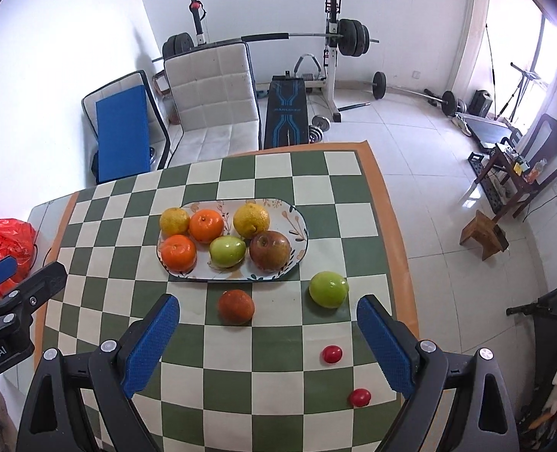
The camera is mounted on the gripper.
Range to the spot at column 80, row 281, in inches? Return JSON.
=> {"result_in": 15.1}
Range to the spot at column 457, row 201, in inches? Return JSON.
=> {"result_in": 50.2}
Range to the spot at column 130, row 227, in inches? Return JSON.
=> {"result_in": 17.5}
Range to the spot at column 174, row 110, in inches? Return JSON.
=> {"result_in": 70.0}
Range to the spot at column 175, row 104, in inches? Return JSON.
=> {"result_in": 36.9}
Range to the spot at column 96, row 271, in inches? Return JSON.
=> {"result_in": 15.6}
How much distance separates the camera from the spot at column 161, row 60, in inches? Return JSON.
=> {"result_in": 60.7}
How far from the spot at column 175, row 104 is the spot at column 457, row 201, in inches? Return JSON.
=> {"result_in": 71.2}
